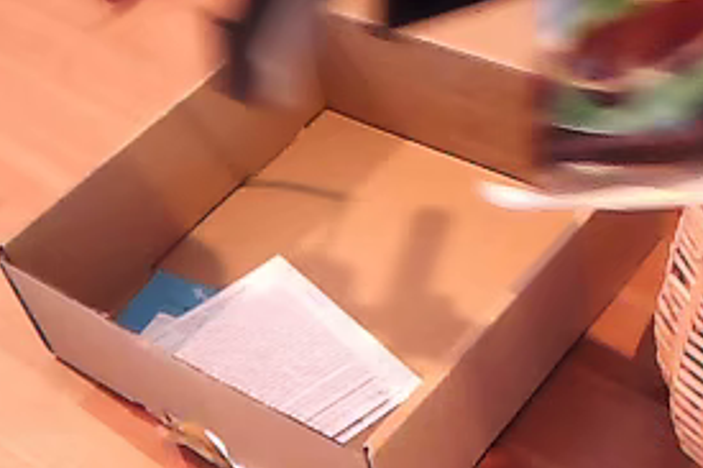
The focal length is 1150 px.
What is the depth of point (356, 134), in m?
0.583
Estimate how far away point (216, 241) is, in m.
0.545
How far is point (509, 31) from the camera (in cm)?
51.7
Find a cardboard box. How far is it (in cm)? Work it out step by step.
Pixel: (354, 182)
Edge pixels: (179, 429), (479, 59)
Size in the image = sqrt((479 - 179)^2 + (429 - 59)^2) = 476 px
Physical size ≈ 21.0 cm
Distance from the camera = focal length * physical size / size in the image = 1150 * 21.0 / 476 = 50.7 cm
